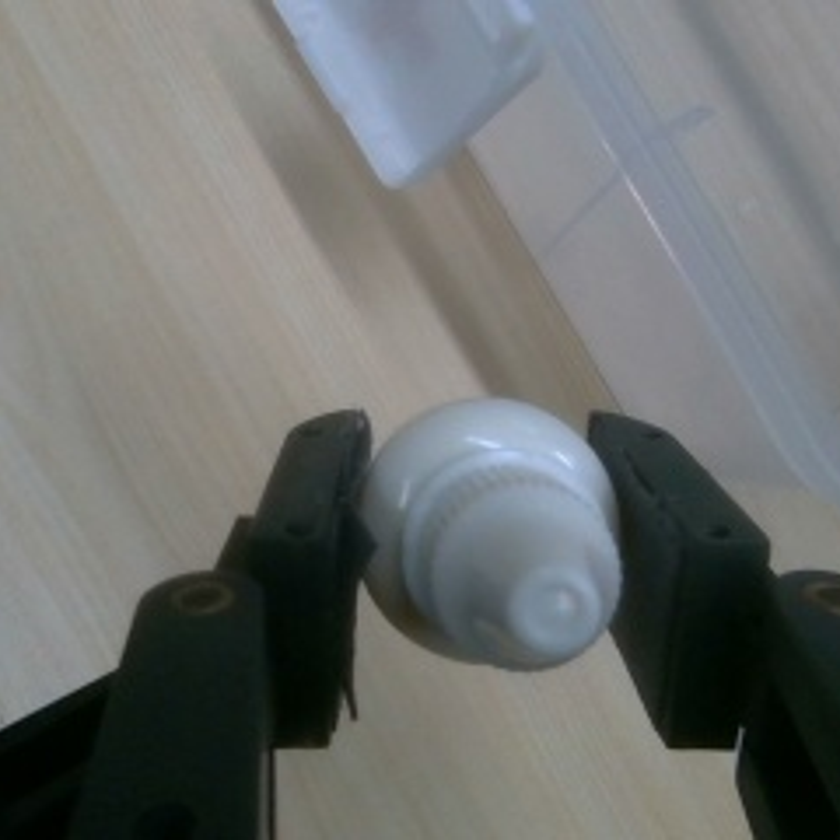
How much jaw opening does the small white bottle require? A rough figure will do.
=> ~3 cm
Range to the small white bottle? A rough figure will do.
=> ~8 cm
